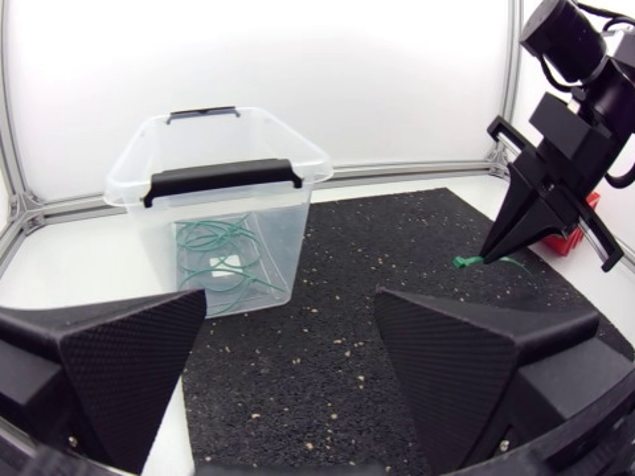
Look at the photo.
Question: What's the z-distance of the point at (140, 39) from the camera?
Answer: 38.0 cm

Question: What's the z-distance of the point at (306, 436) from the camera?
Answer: 21.3 cm

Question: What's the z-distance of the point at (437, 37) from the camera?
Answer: 59.1 cm

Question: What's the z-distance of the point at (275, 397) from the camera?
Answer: 24.3 cm

